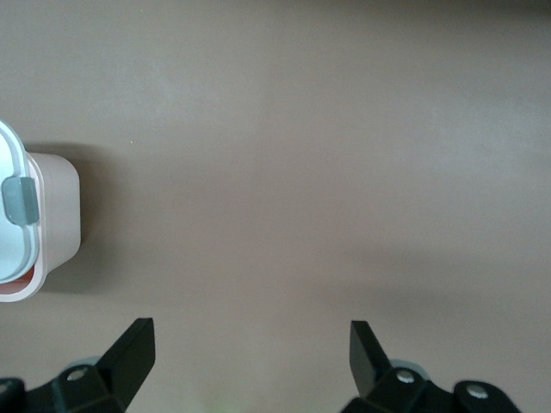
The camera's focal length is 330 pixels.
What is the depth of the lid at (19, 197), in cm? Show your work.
Real size: about 19.0 cm
Endpoints: (19, 139), (19, 276)
Size in pixels = 276 - 139 = 137 px
Distance = focal length * real size / size in pixels = 330 * 19.0 / 137 = 45.8 cm
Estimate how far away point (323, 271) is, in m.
0.613
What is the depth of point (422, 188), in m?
0.587
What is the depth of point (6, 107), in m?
0.579
